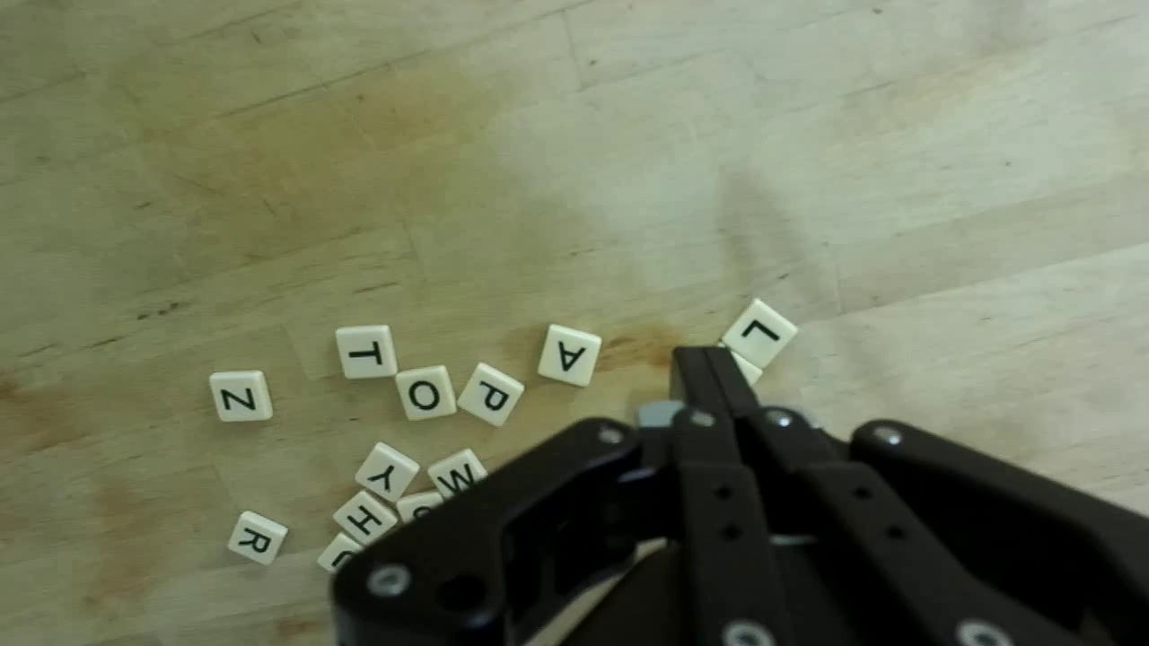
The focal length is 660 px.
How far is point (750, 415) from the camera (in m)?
0.130
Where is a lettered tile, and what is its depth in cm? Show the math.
Location: (568, 360)
Edges: (543, 348), (595, 363)
Span in the image = sqrt((595 - 543)^2 + (363 - 348)^2) = 54 px
Actual span: about 1.9 cm
Distance from the camera = focal length * actual span / span in the image = 660 * 1.9 / 54 = 23.2 cm
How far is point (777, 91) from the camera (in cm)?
20.2
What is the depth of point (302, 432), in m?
0.250
